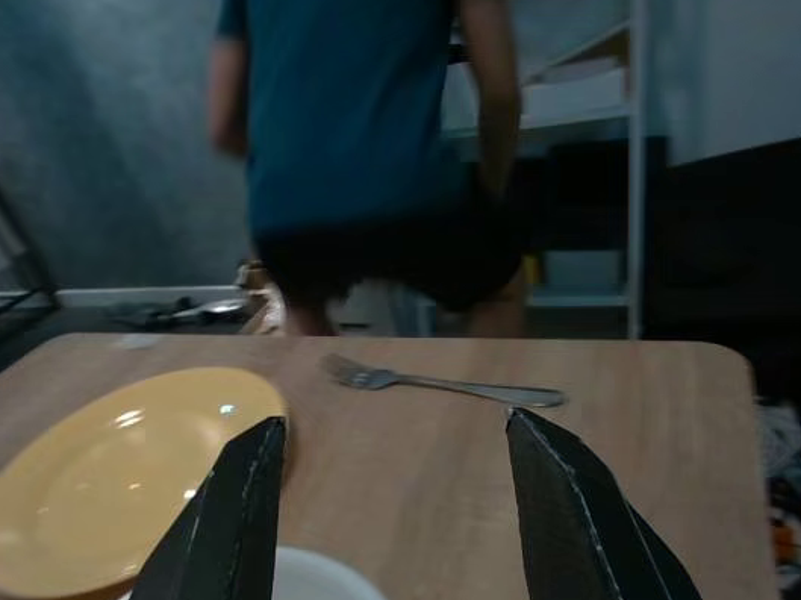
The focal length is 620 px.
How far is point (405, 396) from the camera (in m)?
0.446
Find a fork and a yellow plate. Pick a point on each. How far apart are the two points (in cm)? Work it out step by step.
Fork: at (444, 385), depth ≈ 43.8 cm
Yellow plate: at (106, 478), depth ≈ 43.9 cm
Offset across the image ≈ 24.9 cm
Depth offset = 43.9 - 43.8 = 0.1 cm
Distance = sqrt(offset across the image^2 + depth offset^2) = sqrt(24.9^2 + 0.1^2) = 24.9 cm
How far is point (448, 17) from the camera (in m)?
0.920
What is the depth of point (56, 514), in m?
0.414
